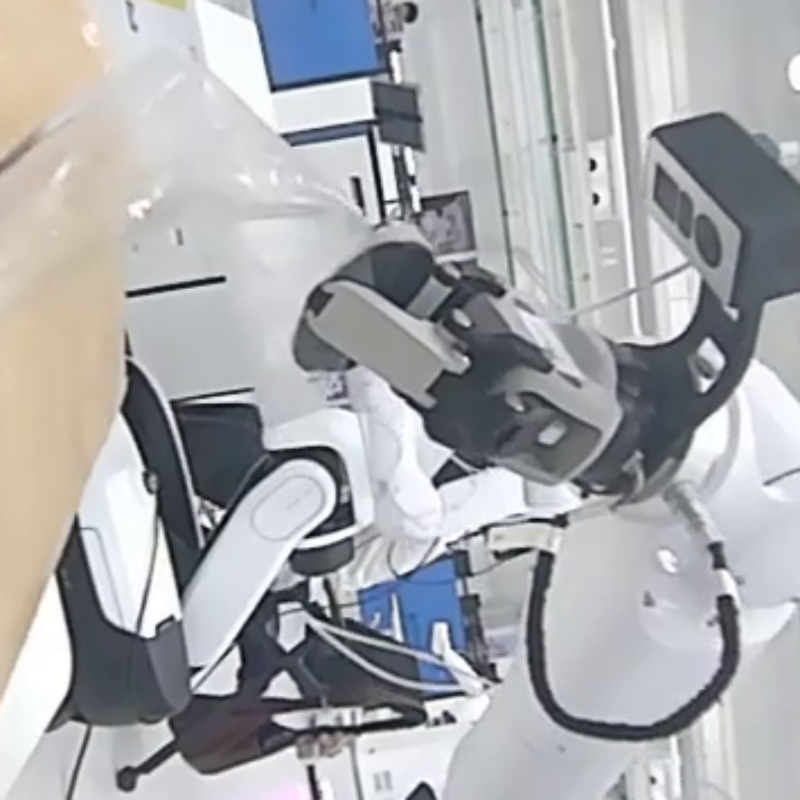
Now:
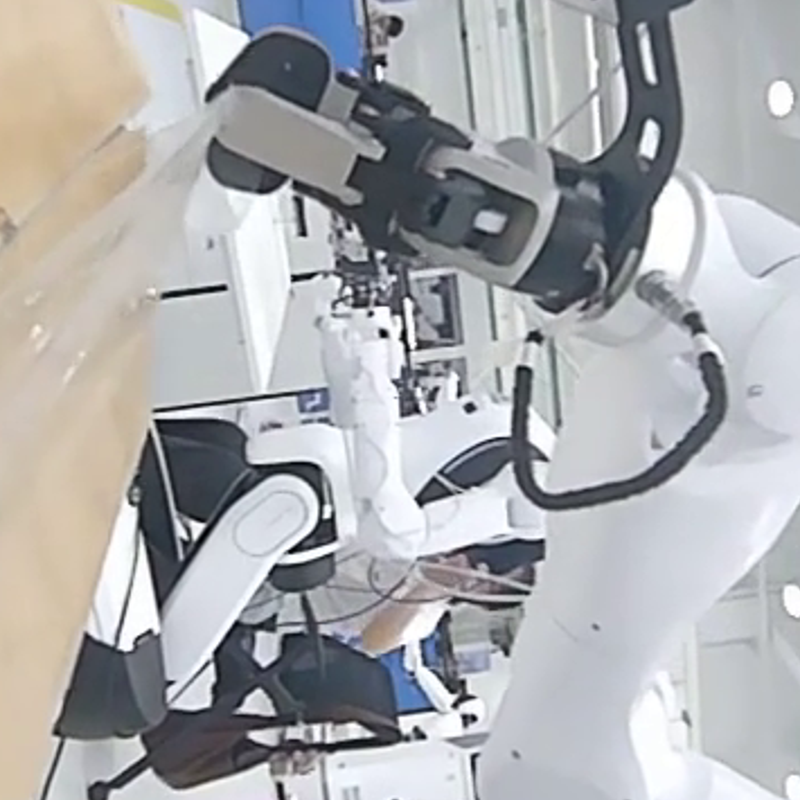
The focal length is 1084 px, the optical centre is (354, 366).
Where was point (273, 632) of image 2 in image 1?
[297, 616]
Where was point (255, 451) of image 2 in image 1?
[272, 437]
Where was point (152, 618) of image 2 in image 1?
[173, 605]
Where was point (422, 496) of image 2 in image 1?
[438, 478]
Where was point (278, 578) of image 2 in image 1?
[297, 562]
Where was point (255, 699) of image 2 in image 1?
[281, 683]
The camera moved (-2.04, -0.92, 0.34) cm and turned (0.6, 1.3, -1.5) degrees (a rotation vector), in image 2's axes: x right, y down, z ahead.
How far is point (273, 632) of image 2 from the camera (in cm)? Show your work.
In image 1: (297, 616)
Lens distortion: small
With the camera's turn undone = (297, 616) rotated by (-0.6, -1.3, 1.5) degrees = (265, 626)
Disparity in x = 265 − 273 = -8 px, too small to triangulate
Depth ≈ 269.6 cm
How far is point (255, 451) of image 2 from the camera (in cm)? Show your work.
In image 1: (272, 437)
Lens distortion: small
With the camera's turn undone = (272, 437) rotated by (-0.6, -1.3, 1.5) degrees = (245, 446)
Disparity in x = 245 − 255 = -10 px
Pixels from centre = 245 − 354 = -109 px
Depth = (focal length × move right − pixels from centre × move ahead) / disparity = (1084 × (-2.04) − (-109) × 0.34) / (-10) = (-2211.36 − (-37.06)) / (-10) = -2174.3 / (-10) = 217.4 cm
